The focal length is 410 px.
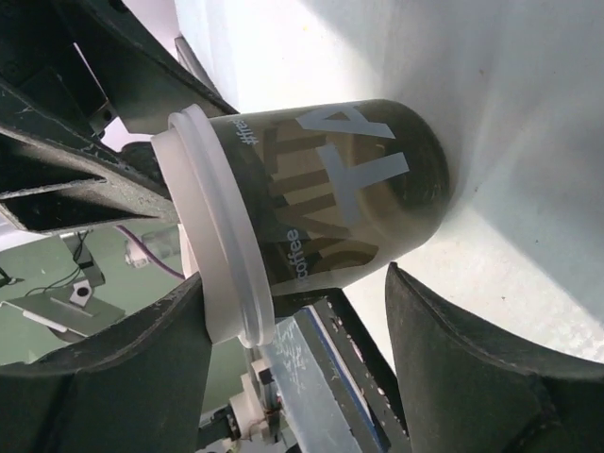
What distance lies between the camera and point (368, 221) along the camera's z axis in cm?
14.0

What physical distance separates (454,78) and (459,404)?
112 millimetres

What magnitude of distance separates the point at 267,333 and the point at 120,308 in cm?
112.1

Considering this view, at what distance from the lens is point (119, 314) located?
3.531 feet

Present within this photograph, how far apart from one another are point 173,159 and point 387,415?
0.258 meters

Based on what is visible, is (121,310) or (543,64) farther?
(121,310)

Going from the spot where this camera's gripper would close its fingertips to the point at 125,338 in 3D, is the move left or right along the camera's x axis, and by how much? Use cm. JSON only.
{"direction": "left", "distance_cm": 3.6}

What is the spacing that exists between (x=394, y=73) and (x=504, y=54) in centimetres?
5.8

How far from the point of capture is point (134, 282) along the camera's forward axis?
3.604 ft

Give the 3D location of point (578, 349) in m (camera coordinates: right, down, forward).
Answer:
(0.089, 0.040, 0.129)

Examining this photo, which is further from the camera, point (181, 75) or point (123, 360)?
point (181, 75)

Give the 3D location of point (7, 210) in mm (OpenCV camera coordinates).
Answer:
(-125, -7, 172)

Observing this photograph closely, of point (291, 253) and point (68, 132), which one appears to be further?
point (68, 132)

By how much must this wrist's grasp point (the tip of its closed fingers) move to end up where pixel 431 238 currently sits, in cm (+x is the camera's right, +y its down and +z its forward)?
(5.9, -1.2, 3.6)

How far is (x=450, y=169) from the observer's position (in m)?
0.160

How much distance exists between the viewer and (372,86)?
0.192 meters

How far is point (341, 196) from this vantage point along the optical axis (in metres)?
0.134

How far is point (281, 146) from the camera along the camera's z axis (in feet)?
0.435

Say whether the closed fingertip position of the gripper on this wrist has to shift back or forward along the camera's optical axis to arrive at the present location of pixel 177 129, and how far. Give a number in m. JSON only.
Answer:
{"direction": "back", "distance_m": 0.021}

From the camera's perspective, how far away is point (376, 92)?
191 mm

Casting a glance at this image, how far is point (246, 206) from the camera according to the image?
0.122 m

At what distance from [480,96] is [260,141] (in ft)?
0.247

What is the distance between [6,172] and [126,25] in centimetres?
8.2

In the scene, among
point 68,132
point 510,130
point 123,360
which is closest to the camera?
point 123,360

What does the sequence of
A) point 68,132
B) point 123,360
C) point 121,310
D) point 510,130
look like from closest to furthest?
point 123,360, point 510,130, point 68,132, point 121,310

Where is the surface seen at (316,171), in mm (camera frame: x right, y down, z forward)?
(5, -18, 133)

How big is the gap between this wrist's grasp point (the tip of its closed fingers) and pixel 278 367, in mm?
592
